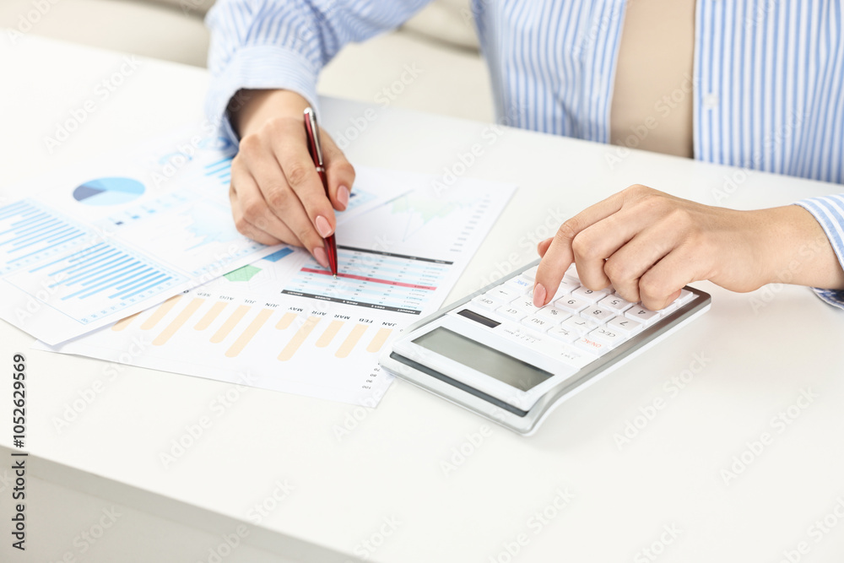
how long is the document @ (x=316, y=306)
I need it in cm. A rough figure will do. about 32 centimetres
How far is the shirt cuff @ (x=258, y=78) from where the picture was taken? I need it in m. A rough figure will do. about 0.89 metres
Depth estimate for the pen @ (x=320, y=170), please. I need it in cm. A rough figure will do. about 76 centimetres
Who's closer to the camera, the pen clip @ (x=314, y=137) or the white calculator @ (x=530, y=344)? the white calculator
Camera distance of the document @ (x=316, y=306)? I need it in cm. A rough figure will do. about 67 centimetres
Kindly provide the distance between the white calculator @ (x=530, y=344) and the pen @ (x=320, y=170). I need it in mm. about 233 millimetres
